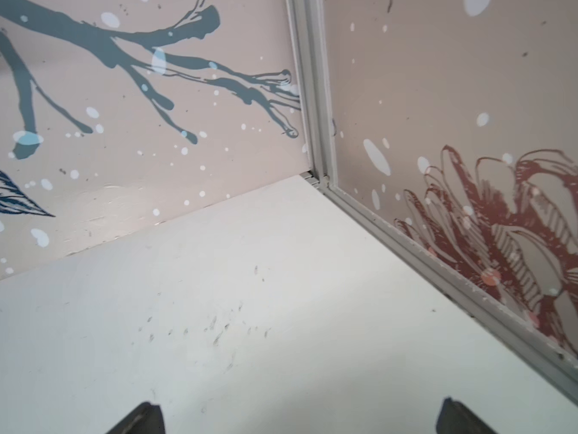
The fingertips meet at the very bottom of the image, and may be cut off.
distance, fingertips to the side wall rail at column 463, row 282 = 29.6 centimetres
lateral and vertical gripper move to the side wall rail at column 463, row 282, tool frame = 18.4 centimetres right, then 8.6 centimetres down
